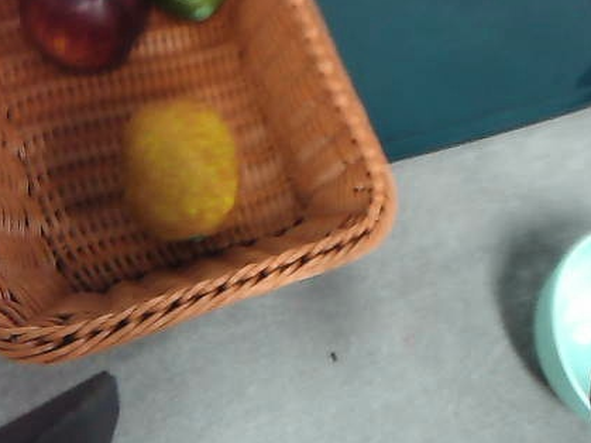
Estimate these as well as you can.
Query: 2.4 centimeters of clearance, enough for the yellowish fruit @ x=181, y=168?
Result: No.
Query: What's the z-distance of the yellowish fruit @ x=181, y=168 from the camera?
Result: I'd estimate 30.1 centimeters.
